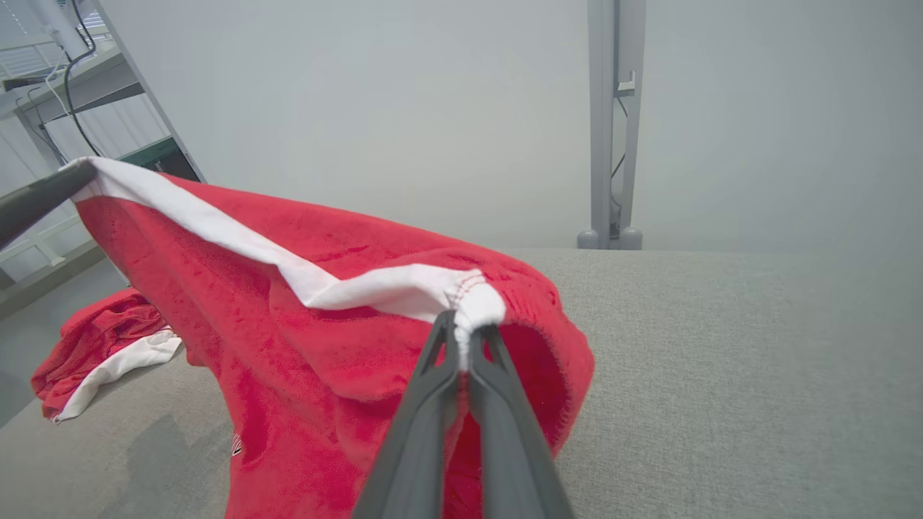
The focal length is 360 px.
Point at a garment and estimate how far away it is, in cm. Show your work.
Location: (120, 337)
Edge pixels: (74, 315), (113, 380)
Apparent size = √((113 − 74)² + (380 − 315)²) = 76 px
Actual size ≈ 8.5 cm
Distance = focal length × actual size / apparent size = 360 × 8.5 / 76 = 40.3 cm
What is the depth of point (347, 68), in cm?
64.4
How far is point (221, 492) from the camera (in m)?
0.256
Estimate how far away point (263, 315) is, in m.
0.189
